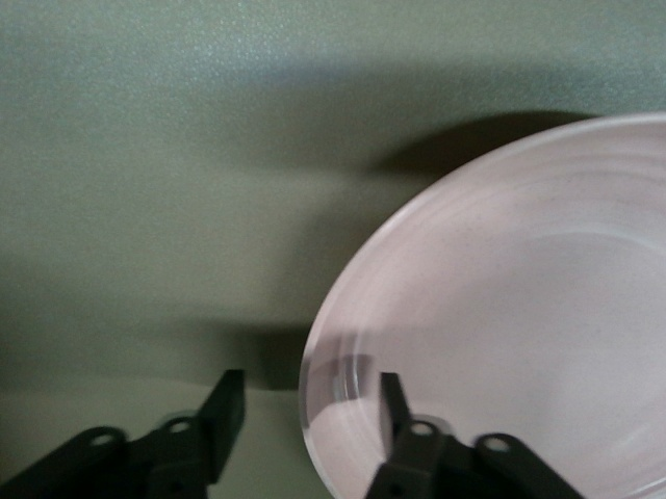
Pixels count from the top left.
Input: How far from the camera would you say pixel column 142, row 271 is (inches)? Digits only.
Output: 5.9
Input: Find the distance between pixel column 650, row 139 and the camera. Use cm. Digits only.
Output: 12.1
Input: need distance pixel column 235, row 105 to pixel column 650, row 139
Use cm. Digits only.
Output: 12.7
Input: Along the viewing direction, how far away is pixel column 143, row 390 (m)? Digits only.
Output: 0.171
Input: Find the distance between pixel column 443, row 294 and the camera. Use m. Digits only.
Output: 0.151
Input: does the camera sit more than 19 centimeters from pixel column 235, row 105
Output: Nope
